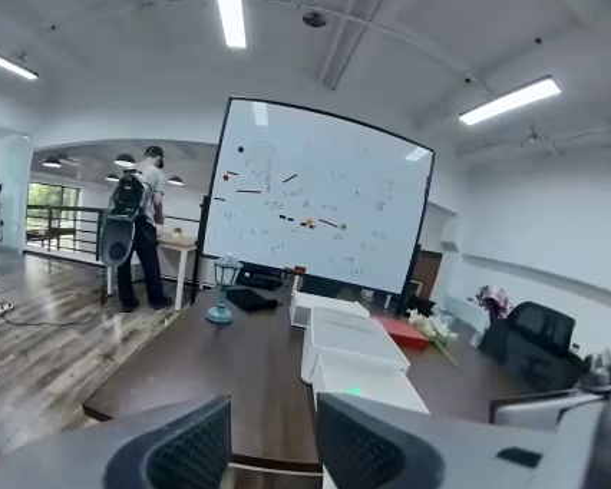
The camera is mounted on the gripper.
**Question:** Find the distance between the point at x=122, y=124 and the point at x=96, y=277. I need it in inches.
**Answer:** roughly 98.5 in

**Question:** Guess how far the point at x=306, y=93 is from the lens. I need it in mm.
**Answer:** roughly 3103 mm

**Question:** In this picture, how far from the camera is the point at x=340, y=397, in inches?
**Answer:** roughly 3.5 in

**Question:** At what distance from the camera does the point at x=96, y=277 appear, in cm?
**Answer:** roughly 218.2 cm

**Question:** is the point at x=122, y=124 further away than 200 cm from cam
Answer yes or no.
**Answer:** yes

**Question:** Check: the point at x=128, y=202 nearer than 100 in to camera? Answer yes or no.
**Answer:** yes

